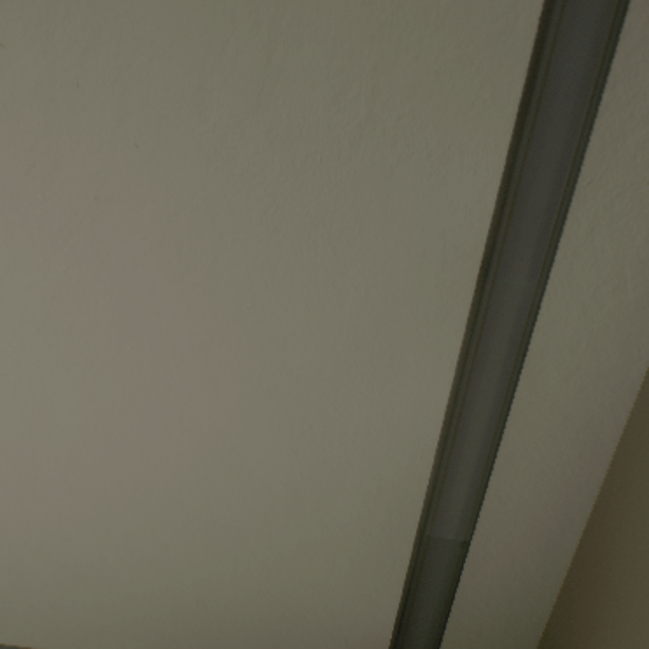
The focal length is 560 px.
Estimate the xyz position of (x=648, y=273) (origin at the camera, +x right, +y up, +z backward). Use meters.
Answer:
(0.53, 0.08, -0.93)

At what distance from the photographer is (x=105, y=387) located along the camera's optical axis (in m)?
1.04

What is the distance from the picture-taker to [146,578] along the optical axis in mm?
1163

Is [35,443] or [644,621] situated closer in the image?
[644,621]

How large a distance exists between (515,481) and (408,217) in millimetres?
540

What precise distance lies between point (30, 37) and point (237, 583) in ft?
3.40

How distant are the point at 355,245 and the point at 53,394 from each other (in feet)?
2.06

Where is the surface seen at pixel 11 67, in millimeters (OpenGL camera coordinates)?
(-465, 370, -911)

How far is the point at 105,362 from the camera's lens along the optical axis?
1.03 m

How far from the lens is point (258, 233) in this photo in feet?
3.13

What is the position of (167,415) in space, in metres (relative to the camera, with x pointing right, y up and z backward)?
(-0.30, -0.18, -1.05)

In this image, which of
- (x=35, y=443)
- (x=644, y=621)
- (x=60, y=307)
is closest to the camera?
(x=644, y=621)

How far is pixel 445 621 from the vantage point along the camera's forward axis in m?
1.10

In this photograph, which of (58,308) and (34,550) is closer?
(58,308)

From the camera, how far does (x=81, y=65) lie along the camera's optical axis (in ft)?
2.97

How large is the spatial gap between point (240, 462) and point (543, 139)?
2.45ft

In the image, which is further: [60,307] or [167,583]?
[167,583]

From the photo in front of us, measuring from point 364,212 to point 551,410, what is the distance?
49 cm

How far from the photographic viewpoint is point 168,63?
0.90 m

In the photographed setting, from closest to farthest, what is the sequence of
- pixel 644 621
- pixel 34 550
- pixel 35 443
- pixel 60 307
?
pixel 644 621, pixel 60 307, pixel 35 443, pixel 34 550

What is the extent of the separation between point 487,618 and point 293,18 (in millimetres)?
1176

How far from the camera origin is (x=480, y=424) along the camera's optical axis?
97 cm

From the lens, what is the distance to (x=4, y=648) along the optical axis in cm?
123
